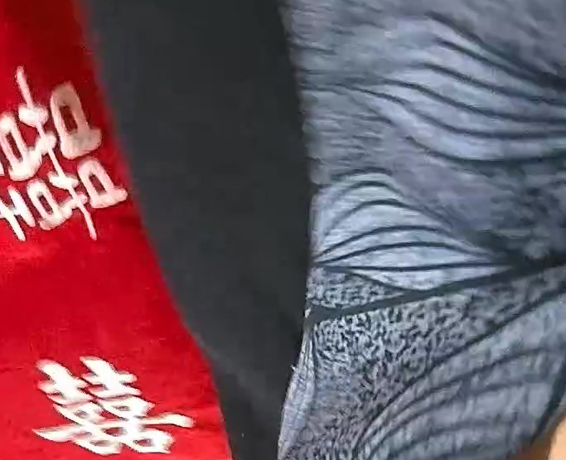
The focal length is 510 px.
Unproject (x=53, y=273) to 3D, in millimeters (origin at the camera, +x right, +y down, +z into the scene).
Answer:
(-251, 38, 523)

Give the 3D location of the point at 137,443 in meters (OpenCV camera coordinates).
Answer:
(-0.208, 0.291, 0.652)

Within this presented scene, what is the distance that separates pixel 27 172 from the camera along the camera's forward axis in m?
0.463

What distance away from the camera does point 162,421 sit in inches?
24.84

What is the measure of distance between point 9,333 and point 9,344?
1.7 cm

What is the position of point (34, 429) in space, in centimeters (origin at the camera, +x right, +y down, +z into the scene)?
(-35.9, 26.6, 62.7)

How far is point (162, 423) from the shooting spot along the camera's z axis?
63.3 centimetres

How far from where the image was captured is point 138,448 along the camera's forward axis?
65.6 cm

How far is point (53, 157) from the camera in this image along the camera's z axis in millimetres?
456

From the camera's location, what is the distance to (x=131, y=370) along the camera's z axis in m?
0.582

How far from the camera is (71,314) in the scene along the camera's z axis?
543mm

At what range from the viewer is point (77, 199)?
48.5 cm

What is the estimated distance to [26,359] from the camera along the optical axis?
1.883ft
